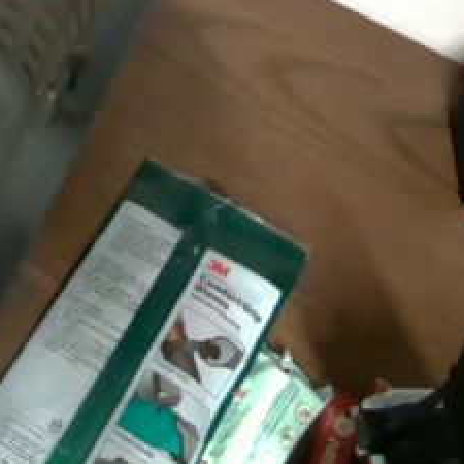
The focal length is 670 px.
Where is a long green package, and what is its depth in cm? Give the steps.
Pixel: (93, 423)
Endpoints: (38, 326), (205, 439)
Apparent size = sqrt((205 - 38)**2 + (439 - 326)**2) = 202 px
Actual size ~ 12.7 cm
Distance from the camera = focal length * actual size / apparent size = 670 * 12.7 / 202 = 42.1 cm
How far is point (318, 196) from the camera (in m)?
0.544
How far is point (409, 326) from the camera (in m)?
0.520
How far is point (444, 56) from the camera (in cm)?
64.7
